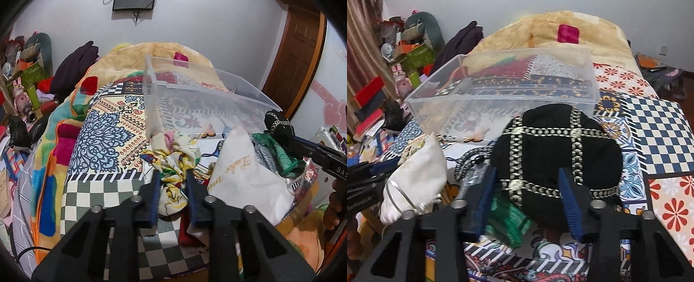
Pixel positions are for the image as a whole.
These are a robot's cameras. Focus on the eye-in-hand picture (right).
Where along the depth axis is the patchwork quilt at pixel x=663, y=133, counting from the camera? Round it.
Approx. 19 cm.
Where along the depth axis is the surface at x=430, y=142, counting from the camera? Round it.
Approx. 16 cm.
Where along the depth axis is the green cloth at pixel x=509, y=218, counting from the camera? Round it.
Approx. 11 cm.
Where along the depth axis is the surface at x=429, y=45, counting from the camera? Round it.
Approx. 138 cm.
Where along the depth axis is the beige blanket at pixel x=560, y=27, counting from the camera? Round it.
Approx. 56 cm.
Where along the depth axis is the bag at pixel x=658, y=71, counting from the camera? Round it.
Approx. 89 cm.
